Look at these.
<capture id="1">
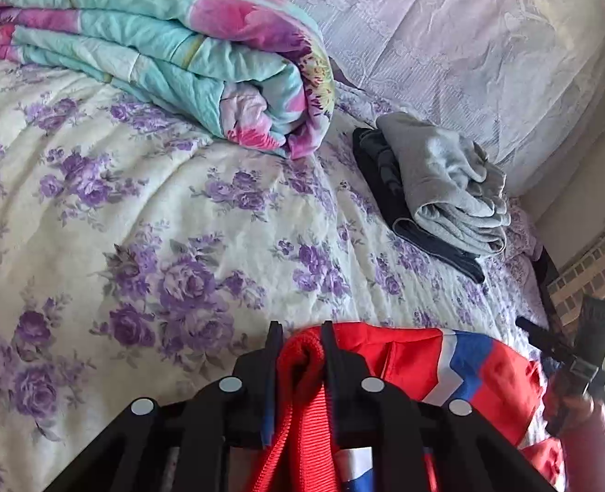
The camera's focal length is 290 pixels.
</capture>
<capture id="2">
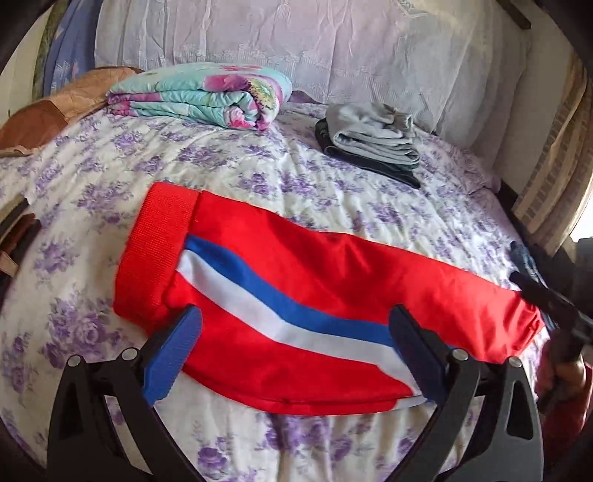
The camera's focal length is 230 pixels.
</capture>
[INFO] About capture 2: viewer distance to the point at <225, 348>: 116 millimeters
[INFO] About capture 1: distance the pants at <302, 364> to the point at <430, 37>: 706 millimeters
